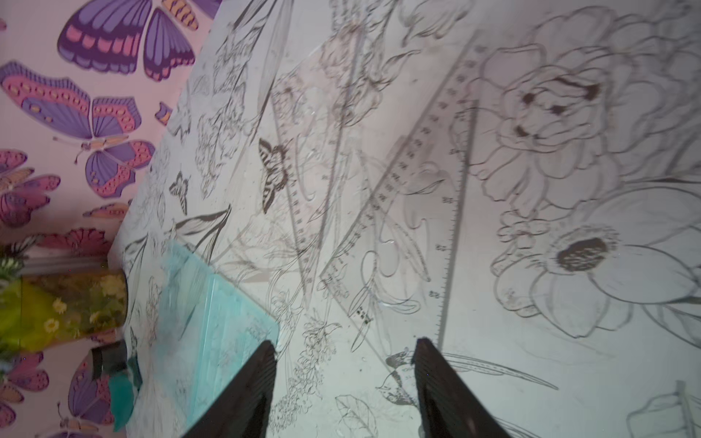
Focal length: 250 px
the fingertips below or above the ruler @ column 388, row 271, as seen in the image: Below
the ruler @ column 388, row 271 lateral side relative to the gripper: Right
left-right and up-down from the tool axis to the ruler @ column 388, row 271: 35 mm to the right, 44 mm down
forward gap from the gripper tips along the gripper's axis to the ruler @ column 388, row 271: 103 mm
